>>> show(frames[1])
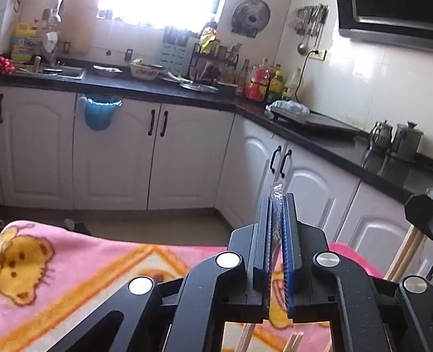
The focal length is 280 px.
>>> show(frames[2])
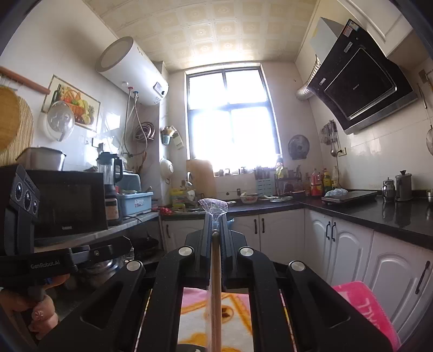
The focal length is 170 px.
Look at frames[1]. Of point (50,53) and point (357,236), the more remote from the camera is point (50,53).
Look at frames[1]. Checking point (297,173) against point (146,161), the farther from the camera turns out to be point (146,161).
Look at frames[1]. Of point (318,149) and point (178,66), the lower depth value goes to point (318,149).
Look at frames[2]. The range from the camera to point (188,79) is 219.9cm.
